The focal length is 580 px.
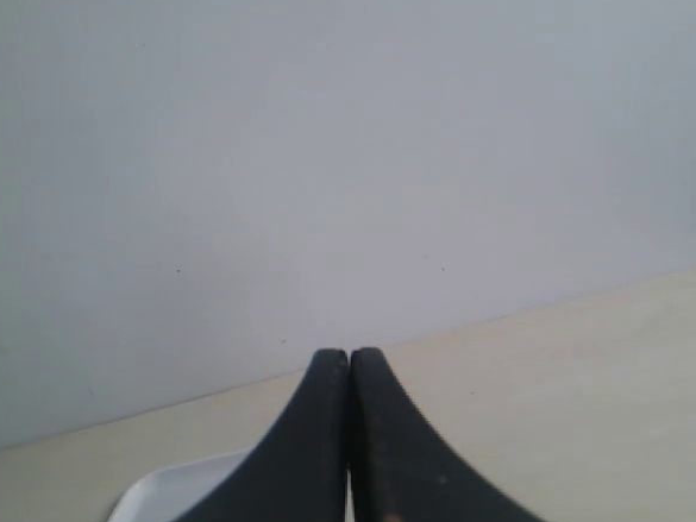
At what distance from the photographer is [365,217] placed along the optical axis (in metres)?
0.661

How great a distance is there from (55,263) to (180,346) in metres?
0.170

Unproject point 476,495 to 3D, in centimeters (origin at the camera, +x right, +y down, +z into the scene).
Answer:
(1.5, 2.7, 7.1)

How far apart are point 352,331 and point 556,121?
1.084 ft

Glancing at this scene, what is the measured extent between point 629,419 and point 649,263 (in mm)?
268

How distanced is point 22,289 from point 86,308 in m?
0.073

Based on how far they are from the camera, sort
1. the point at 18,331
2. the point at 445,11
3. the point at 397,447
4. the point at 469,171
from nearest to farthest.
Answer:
the point at 397,447 < the point at 445,11 < the point at 469,171 < the point at 18,331

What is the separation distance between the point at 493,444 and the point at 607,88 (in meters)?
0.386

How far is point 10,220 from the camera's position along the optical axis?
2.130 ft

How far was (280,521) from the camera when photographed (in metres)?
0.065

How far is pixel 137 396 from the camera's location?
2.406 ft

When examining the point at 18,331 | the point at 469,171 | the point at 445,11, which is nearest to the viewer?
the point at 445,11

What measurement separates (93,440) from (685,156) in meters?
0.747

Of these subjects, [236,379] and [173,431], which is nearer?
[173,431]

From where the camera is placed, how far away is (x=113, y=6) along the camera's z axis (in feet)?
1.879

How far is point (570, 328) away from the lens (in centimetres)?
65.1

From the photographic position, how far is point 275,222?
660mm

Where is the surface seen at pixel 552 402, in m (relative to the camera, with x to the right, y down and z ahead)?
(0.183, 0.126, 0.536)

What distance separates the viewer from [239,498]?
0.069 meters

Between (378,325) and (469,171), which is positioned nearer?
(469,171)

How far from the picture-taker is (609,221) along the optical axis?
67.1cm

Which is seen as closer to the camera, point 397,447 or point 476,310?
point 397,447

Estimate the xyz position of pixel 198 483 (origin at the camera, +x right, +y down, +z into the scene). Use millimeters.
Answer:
(-140, 207, 563)
